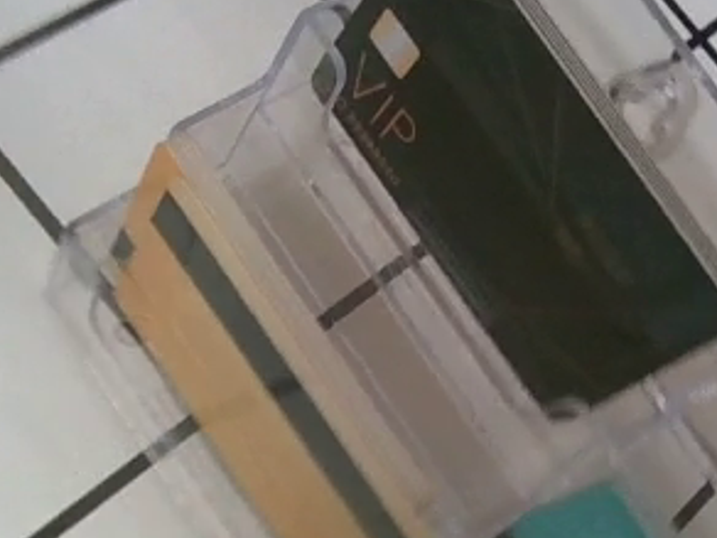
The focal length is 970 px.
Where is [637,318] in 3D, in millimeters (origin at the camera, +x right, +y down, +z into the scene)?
(49, 9, 169)

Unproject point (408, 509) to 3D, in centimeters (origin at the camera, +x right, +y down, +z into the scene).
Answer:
(0.9, 4.4, 17.5)

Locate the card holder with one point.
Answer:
(418, 409)

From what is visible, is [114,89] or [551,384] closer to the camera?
[551,384]

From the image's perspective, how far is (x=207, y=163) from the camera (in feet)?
0.61

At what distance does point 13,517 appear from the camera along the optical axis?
20.7cm

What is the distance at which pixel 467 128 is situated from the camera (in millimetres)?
182

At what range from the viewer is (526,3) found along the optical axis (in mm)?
165

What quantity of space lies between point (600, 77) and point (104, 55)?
0.13 m

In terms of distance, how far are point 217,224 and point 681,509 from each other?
14.9cm

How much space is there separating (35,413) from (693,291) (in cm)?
14.2

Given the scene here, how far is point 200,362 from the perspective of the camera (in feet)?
0.69

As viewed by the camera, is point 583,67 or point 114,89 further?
point 114,89

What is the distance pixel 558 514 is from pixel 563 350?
31 mm

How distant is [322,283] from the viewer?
0.22 m

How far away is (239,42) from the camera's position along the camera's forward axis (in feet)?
0.87

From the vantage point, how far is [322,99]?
8.03 inches

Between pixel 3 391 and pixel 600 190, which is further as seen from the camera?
pixel 3 391
